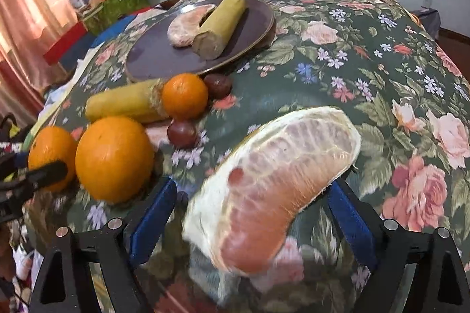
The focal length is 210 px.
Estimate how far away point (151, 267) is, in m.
0.091
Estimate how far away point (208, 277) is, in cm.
8.7
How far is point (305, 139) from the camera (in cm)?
10.9
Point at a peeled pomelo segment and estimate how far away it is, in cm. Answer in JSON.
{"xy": [276, 173], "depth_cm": 10.1}
